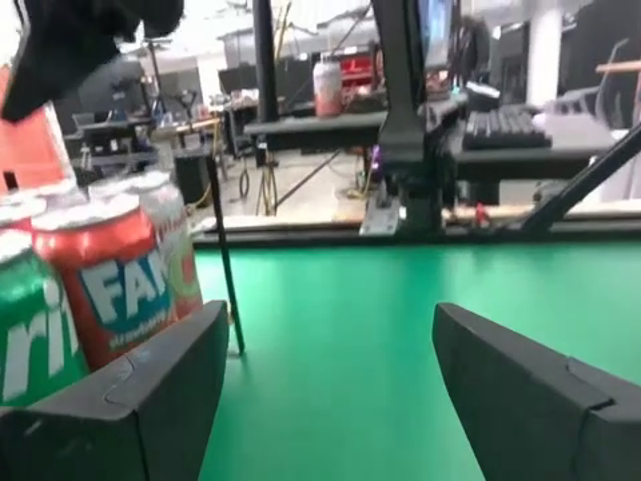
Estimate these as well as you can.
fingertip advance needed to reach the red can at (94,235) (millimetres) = 101
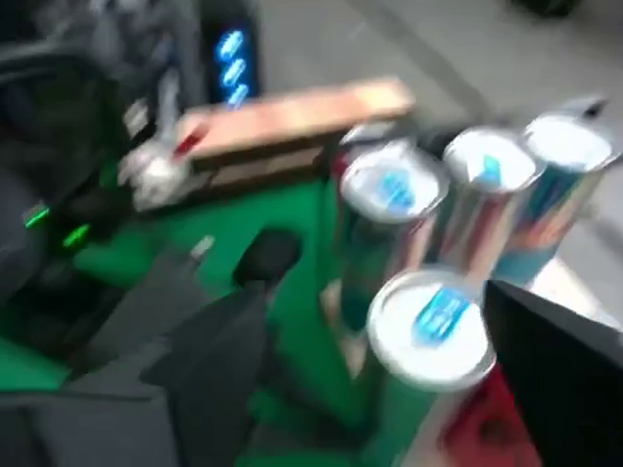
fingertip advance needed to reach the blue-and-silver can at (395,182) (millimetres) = 117
